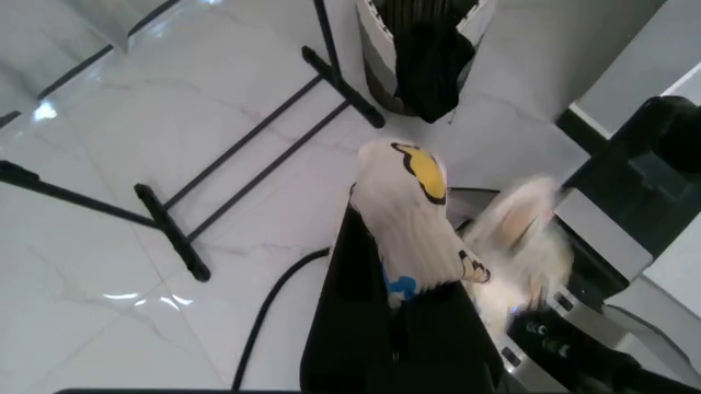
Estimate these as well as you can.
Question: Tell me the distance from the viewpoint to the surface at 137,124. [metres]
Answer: 1.247

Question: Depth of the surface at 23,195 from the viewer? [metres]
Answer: 1.211

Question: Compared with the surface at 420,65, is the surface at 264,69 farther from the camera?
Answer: yep

